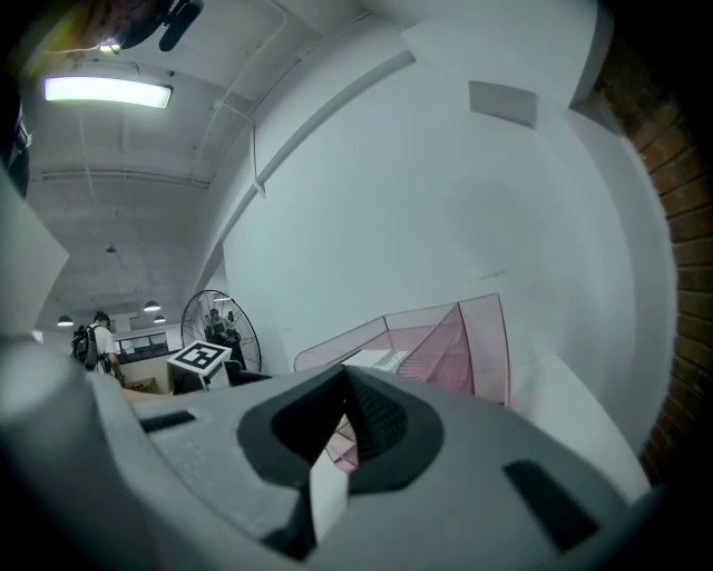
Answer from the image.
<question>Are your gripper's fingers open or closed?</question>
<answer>The gripper's fingers look closed, with their tips meeting.</answer>
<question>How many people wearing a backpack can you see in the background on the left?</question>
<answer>One person</answer>
<question>depth of the organizer near (469, 346)
Reply in plain English.</question>
<answer>Somewhere near 34.4 cm.</answer>
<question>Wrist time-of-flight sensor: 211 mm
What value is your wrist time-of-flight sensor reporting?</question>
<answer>My wrist time-of-flight sensor is reporting 211 mm.</answer>
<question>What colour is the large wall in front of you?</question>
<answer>White</answer>
